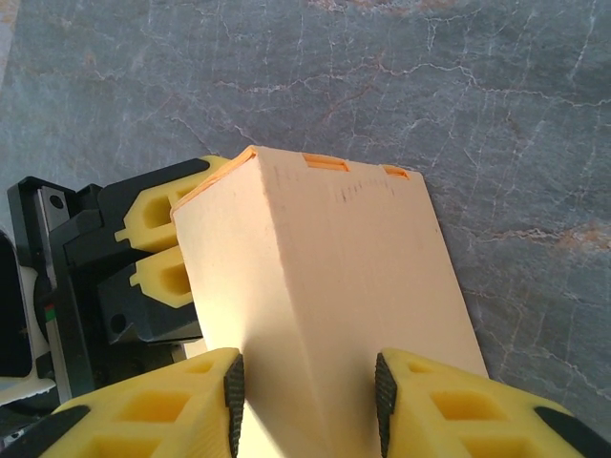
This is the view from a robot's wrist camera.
If I'm looking through this camera, how far away is the point at (516, 412) in metres?
Answer:
The depth is 0.062 m.
What's the distance to the point at (585, 341) from the camera position in metres?
Answer:
Looks like 0.135 m.
So which is further, the point at (158, 26) or the point at (33, 149)?
Answer:
The more distant is the point at (33, 149).
From the camera's point of view, which is nearer: the point at (495, 376) or the point at (61, 178)?
Answer:
The point at (495, 376) is nearer.
Compute the depth of the point at (494, 419) in camera coordinates. [metres]
Answer:
It's about 0.064 m away.
If I drew a straight line from the point at (61, 178) to the point at (516, 412), how long would it be in metres?
Answer:
I get 0.410 m.
Please estimate how far the point at (494, 419) lies from the point at (585, 341). [metres]
Answer:
They're about 0.100 m apart.
